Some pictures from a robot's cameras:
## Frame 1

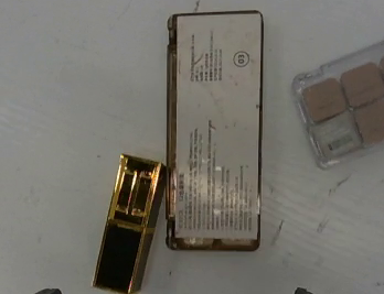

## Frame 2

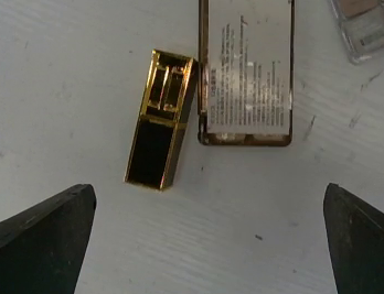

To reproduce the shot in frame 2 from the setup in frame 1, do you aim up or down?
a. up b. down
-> b.
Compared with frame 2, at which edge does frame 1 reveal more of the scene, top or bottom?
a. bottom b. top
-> b.
